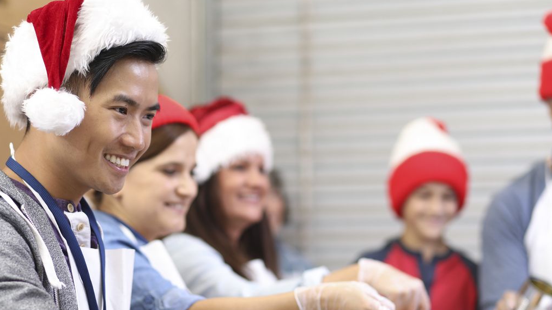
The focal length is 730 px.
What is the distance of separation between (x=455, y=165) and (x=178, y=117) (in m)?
1.42

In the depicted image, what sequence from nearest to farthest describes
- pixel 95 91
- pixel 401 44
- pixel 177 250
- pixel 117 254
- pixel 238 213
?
pixel 95 91 → pixel 117 254 → pixel 177 250 → pixel 238 213 → pixel 401 44

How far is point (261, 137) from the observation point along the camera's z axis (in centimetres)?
297

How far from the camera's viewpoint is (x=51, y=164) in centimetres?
139

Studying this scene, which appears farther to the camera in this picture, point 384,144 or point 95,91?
point 384,144

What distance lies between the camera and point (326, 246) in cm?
378

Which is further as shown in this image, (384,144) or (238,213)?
(384,144)

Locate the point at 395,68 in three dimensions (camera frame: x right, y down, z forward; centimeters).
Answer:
(61, -44, 371)

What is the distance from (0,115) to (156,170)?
0.53 m

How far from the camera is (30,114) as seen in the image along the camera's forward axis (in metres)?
1.32

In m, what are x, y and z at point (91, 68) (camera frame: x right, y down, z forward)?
(-0.34, -0.16, 1.35)

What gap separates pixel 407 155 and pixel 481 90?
73cm

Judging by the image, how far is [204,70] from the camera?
12.5ft

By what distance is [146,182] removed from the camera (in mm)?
2069

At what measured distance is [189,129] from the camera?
85.7 inches

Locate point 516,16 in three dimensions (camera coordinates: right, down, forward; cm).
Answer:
(117, -67, 356)

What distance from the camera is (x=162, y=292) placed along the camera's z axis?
184 centimetres

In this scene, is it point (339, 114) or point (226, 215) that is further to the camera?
point (339, 114)

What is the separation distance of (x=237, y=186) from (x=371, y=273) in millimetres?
980

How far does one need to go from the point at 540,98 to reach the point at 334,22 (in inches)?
49.7

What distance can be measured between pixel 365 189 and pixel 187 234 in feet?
4.35

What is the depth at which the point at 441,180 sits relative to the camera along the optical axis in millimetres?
3059

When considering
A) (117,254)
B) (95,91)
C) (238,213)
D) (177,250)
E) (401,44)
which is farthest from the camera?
(401,44)
